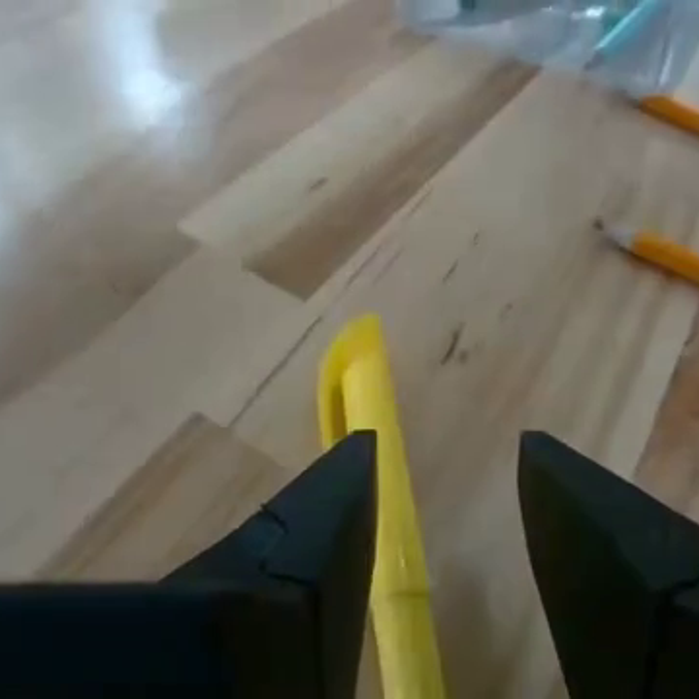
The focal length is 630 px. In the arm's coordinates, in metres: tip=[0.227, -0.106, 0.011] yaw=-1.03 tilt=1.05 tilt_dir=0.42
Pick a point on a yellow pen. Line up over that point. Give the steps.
Yellow pen: pixel (395, 531)
Spot straight below the gripper: (426, 520)
Offset right in the picture ≈ -0.007 m
Offset up in the picture ≈ -0.005 m
Picture right, in the arm's axes = (cos(yaw), sin(yaw)) = (cos(-1.03), sin(-1.03)) = (0.515, -0.857)
Picture up, in the arm's axes = (-sin(yaw), cos(yaw)) = (0.857, 0.515)
Move = offset right × picture right + offset up × picture up = -0.007 × (0.515, -0.857) + (-0.005) × (0.857, 0.515) = (-0.008, 0.003) m
Goal = tip + move = (0.227, -0.106) + (-0.008, 0.003) = (0.219, -0.103) m
Distance to move = √((-0.008)² + 0.003²) = 0.009 m
Already lined up (within 0.02 m)? 0.009 < 0.02, so yes
